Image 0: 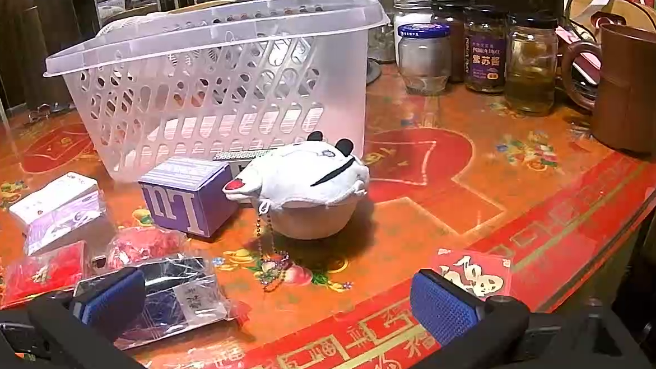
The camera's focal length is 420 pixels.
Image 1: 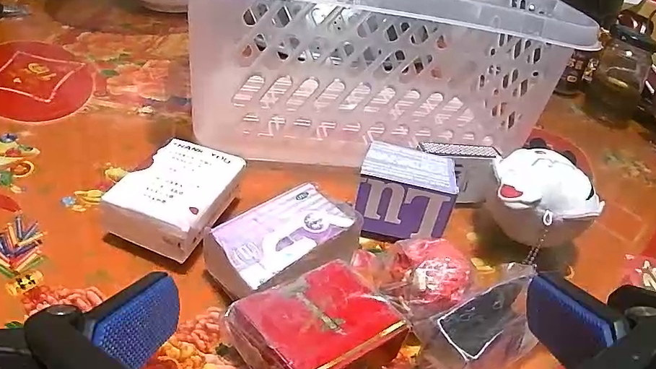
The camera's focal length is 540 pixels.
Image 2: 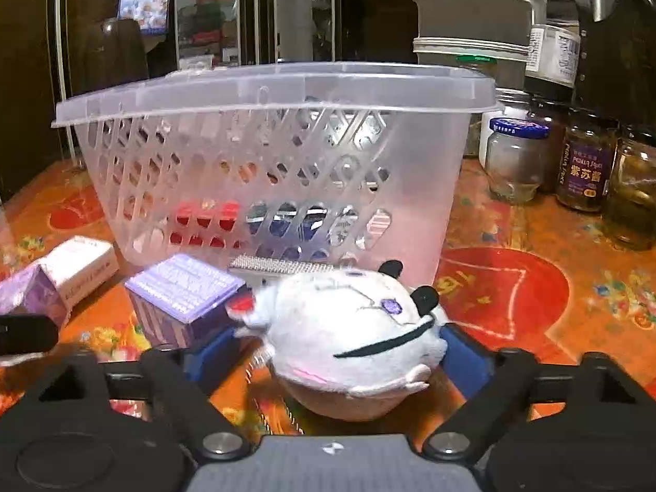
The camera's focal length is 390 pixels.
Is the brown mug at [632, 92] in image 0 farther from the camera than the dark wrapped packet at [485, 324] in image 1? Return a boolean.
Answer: True
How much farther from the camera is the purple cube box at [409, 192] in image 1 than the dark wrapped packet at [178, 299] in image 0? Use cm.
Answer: 9.8 cm.
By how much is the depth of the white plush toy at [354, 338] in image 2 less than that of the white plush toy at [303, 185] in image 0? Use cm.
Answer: 10.8 cm.
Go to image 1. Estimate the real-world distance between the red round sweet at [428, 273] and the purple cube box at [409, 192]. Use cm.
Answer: About 6.3 cm.
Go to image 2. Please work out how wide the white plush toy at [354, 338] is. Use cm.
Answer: About 5.3 cm.
